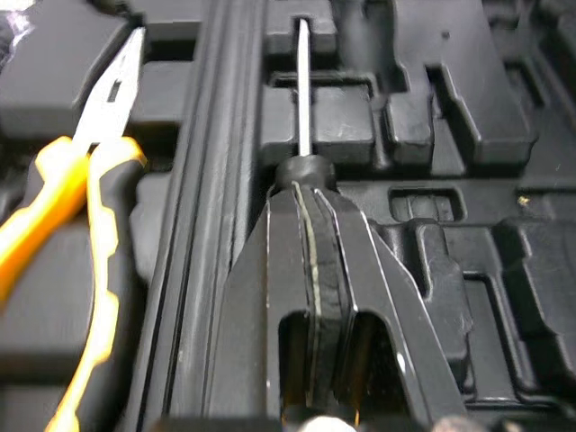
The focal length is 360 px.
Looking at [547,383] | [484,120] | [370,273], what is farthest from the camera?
[484,120]

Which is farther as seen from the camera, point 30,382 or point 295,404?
point 30,382

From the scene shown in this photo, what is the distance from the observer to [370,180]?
0.377 feet

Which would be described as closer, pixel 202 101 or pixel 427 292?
pixel 427 292

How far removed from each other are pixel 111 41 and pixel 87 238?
97mm

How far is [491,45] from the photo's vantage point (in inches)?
5.63

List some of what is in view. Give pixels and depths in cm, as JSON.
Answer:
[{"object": "screwdriver", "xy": [303, 100], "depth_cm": 11.6}]

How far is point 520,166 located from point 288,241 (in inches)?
3.82

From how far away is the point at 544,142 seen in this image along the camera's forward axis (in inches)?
4.87

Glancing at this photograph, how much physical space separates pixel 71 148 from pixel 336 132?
89mm

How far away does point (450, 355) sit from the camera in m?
0.081

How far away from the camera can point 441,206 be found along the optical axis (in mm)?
116

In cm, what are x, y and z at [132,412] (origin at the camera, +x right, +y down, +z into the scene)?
(-3.5, 4.5, 7.8)

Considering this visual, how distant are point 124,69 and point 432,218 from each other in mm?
130

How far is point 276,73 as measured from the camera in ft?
0.459

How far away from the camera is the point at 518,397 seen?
8.7 cm

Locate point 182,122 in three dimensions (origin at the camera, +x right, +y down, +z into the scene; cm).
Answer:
(-3.5, -3.1, 11.8)

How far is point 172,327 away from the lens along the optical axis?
0.086 m
